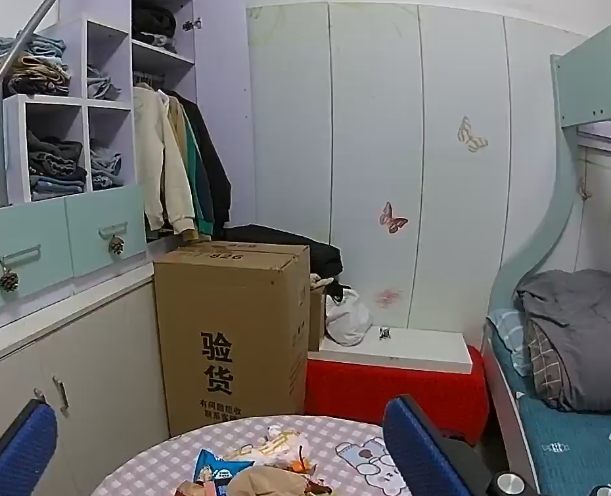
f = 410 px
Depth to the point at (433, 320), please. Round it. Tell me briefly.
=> Roughly 1.8 metres from the viewpoint.
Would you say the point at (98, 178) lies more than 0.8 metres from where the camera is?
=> yes
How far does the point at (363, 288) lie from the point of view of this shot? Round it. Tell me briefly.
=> Somewhere near 1.8 metres.
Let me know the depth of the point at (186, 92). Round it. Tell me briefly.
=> Maybe 1.7 metres.
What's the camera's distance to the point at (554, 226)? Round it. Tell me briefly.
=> I'd estimate 1.6 metres.
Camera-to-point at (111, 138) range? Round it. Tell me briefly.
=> 1.3 metres from the camera.
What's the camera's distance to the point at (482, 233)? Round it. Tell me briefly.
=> Looks like 1.7 metres.
